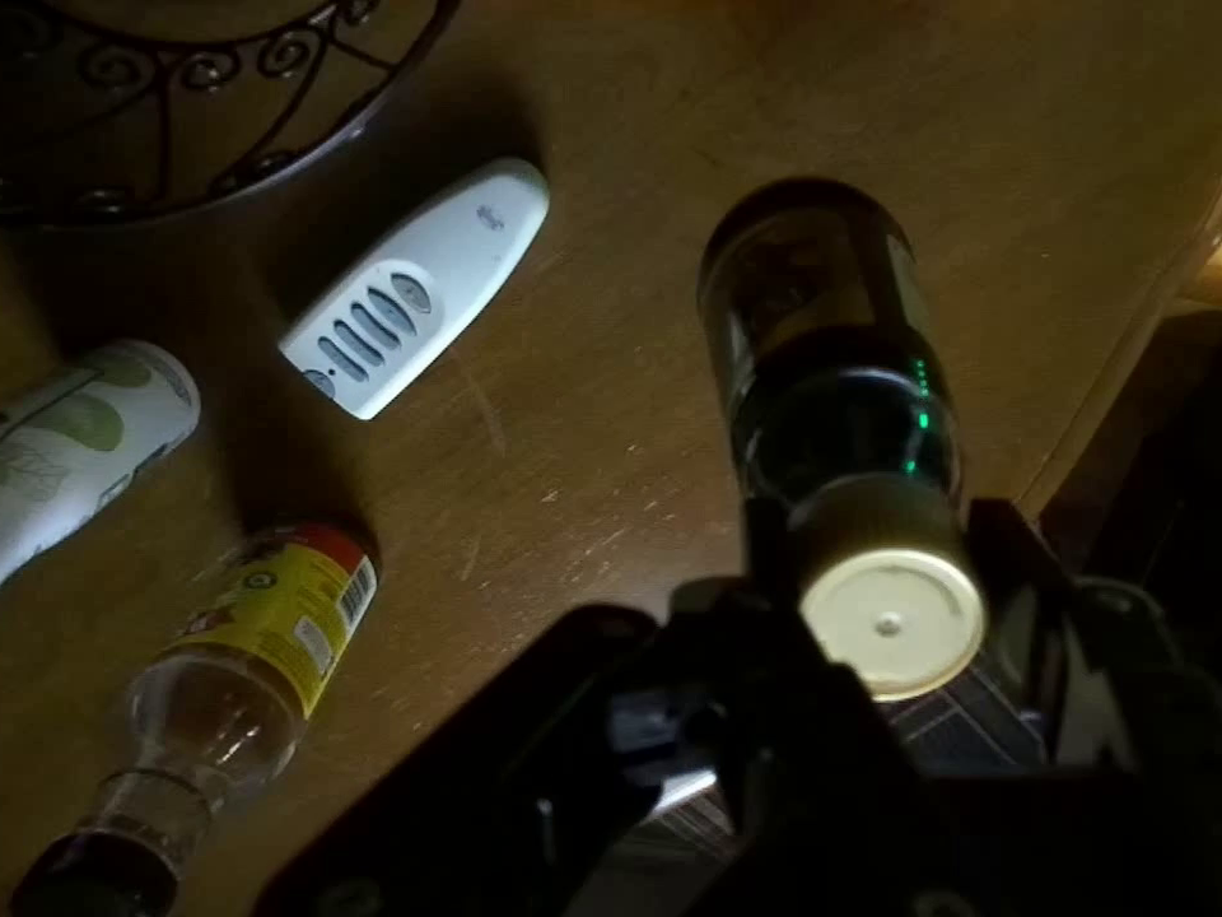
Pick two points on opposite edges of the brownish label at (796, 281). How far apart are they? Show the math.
Physical span ≈ 3.9 cm
Endpoints: (711, 323), (857, 252)
Span in pixels = √((857 - 711)² + (323 - 252)²) = 162 px
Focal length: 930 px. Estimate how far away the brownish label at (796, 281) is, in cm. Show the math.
Depth = focal length · physical span / span in pixels = 930 · 3.9 / 162 = 22.4 cm
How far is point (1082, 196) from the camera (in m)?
0.386
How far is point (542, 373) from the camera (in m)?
0.416
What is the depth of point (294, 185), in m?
0.378
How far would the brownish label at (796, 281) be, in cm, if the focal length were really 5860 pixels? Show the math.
Depth = focal length · physical span / span in pixels = 5860 · 3.9 / 162 = 141.1 cm
